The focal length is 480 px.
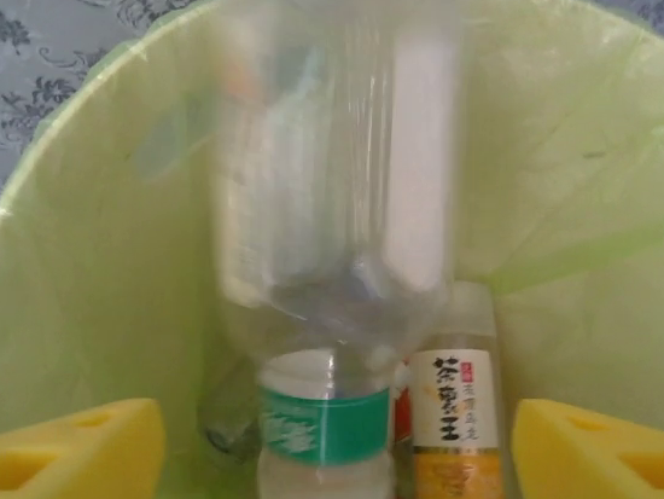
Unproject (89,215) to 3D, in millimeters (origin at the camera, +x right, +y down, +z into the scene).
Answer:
(-69, -10, 134)

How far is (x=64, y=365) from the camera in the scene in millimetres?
132

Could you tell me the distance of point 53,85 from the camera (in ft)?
0.616

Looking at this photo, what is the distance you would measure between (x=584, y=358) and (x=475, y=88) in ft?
0.514

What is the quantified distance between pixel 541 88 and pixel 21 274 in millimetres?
196

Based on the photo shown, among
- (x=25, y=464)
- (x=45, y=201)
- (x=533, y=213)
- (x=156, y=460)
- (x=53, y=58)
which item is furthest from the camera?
(x=533, y=213)

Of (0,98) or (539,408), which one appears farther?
(0,98)

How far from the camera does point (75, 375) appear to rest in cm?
13.7

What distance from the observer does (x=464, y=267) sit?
0.306 meters

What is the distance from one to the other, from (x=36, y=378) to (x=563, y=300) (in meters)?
0.250

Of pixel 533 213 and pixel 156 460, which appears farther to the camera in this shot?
pixel 533 213

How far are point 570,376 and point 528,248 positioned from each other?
7.5cm

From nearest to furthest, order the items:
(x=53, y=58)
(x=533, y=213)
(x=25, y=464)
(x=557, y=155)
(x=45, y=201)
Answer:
(x=25, y=464) → (x=45, y=201) → (x=53, y=58) → (x=557, y=155) → (x=533, y=213)

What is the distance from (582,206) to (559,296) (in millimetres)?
62

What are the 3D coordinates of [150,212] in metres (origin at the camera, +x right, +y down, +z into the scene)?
(-0.062, -0.013, 0.162)

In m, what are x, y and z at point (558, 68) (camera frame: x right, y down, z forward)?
(0.090, -0.072, 0.186)

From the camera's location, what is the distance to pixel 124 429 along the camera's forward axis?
0.080m

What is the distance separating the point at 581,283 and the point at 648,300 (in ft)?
0.120

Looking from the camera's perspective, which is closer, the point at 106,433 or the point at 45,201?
the point at 106,433

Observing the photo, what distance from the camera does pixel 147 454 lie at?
8.8 cm

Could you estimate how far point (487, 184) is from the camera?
0.252 metres

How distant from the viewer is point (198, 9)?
0.136 m

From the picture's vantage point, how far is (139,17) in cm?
17.6
